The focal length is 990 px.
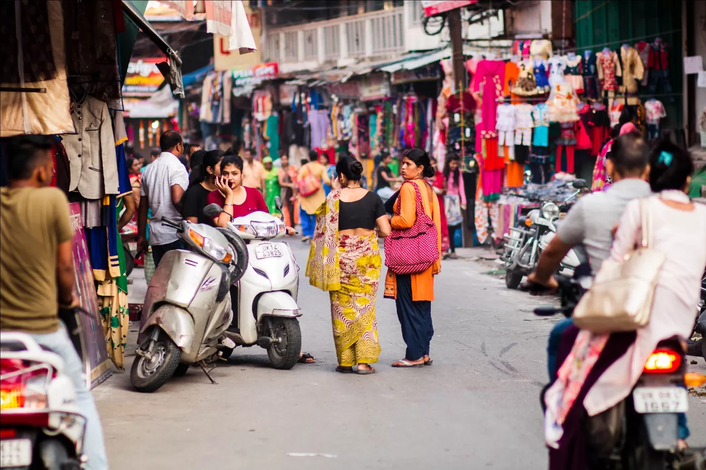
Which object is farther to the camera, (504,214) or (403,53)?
(403,53)

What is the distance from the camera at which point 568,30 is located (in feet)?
59.4

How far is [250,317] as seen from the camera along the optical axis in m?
8.06

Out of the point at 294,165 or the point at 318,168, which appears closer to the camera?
the point at 318,168

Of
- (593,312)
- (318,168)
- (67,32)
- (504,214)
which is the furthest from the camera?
(318,168)

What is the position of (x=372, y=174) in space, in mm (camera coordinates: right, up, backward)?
(479, 1469, -23938)

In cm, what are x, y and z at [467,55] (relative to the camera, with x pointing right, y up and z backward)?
(222, 347, -1916)

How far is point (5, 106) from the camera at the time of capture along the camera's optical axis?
256 inches

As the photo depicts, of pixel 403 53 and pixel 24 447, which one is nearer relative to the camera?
pixel 24 447

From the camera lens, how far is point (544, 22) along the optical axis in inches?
739

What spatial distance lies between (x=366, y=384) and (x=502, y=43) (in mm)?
14874

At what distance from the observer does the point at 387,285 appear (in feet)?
27.3

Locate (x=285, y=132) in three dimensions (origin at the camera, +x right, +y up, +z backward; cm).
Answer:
(-190, 286, -2775)

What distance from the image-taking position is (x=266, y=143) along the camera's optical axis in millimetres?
29328

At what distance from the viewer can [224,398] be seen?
23.1 ft

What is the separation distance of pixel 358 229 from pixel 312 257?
0.50m

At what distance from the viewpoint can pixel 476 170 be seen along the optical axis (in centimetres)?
1831

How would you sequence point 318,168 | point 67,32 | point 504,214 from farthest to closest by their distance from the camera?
point 318,168, point 504,214, point 67,32

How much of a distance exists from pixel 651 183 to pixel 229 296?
4055 mm

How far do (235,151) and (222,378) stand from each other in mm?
1980

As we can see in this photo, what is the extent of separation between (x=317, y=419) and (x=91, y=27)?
3453mm

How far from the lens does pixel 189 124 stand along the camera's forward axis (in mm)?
34719

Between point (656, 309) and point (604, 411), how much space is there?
475 mm
